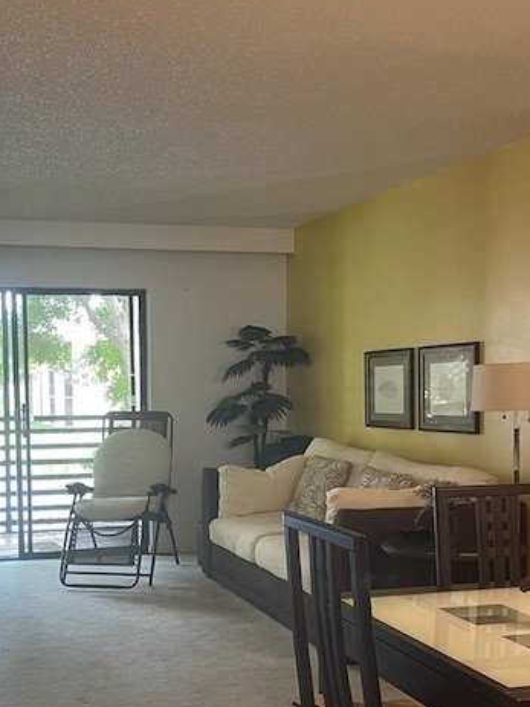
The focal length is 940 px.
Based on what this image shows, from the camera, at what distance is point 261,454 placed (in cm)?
708

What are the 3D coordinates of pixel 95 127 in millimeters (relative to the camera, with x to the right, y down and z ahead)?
(-760, -1002, 4247)

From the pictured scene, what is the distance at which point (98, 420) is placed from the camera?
7.07m

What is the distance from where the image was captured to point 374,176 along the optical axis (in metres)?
5.47

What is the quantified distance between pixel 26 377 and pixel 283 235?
2.22 m

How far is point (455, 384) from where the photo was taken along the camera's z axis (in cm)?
522

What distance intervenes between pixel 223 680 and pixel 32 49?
2.68m

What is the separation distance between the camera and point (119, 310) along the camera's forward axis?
7175 mm

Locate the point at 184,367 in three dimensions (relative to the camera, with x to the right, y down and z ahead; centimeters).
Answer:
(-63, 11, 722)

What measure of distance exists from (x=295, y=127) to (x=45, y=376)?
10.9ft

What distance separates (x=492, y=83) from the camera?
3804 mm

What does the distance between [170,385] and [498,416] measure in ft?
9.88

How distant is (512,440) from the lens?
4757 mm

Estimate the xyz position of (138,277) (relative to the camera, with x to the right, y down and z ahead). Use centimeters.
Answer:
(-96, -57, 711)

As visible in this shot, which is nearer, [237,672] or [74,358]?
[237,672]

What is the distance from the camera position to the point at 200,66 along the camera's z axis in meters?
3.49

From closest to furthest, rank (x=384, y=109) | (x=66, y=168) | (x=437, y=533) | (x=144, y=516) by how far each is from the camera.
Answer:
(x=437, y=533) → (x=384, y=109) → (x=66, y=168) → (x=144, y=516)

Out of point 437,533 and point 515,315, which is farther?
point 515,315

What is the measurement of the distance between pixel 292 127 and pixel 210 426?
337cm

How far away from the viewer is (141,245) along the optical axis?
22.7 ft

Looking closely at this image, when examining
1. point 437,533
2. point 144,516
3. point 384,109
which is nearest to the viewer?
point 437,533

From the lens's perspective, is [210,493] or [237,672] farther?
[210,493]

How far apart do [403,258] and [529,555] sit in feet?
6.64
